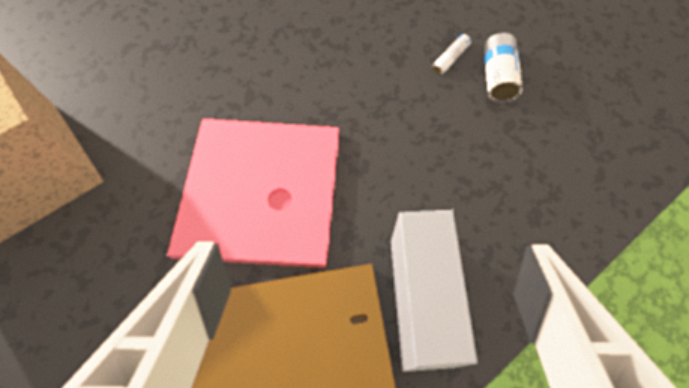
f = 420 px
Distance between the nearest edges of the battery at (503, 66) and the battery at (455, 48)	0.5 inches
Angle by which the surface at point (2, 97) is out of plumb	89 degrees
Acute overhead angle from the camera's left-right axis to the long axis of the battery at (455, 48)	51 degrees
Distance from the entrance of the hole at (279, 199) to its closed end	0.2 inches
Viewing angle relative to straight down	24 degrees
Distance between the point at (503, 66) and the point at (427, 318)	8.4 inches
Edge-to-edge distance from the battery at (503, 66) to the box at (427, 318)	5.2 inches
